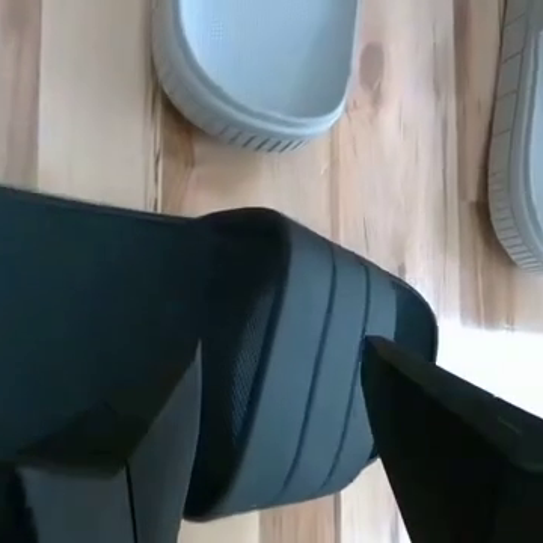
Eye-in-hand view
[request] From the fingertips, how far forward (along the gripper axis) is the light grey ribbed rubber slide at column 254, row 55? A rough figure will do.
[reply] Approximately 4 in.
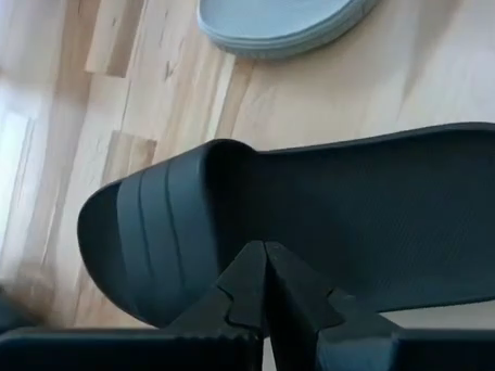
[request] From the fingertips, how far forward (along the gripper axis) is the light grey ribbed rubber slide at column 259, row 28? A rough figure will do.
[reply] Approximately 5 in.
